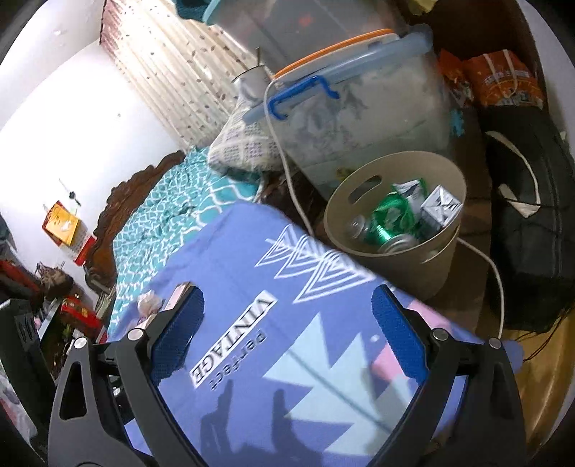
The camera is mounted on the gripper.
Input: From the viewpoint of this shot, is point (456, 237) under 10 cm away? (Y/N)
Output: N
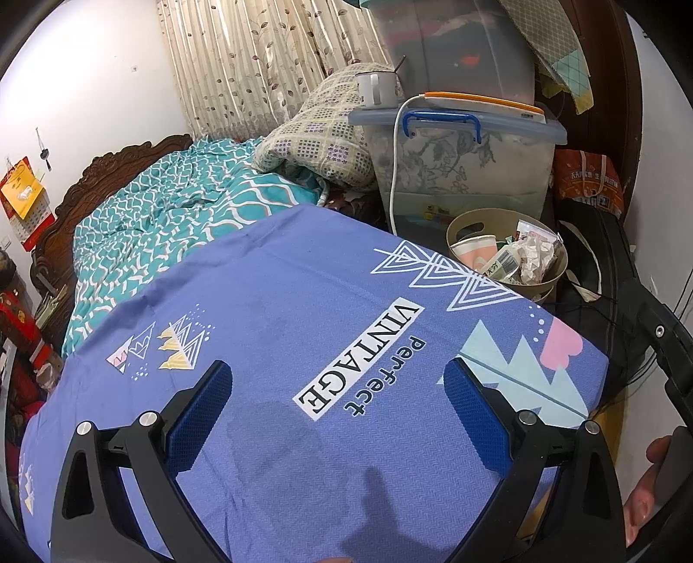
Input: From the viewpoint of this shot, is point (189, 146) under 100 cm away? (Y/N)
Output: N
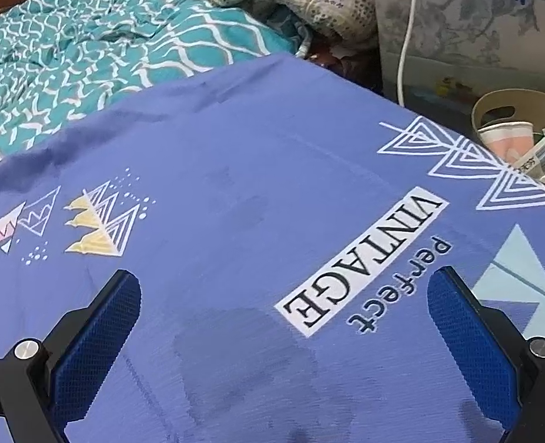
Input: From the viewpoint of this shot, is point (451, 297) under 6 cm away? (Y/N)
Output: N
